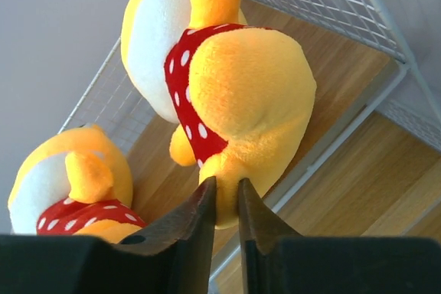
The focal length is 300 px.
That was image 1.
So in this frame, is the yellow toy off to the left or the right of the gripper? Left.
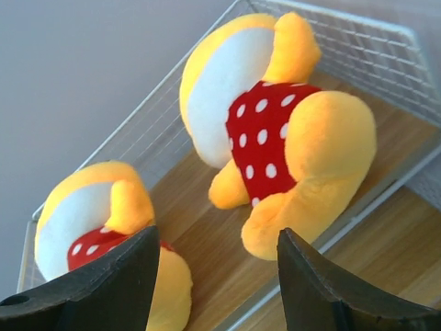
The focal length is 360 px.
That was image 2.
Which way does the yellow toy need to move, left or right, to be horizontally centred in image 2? Left.
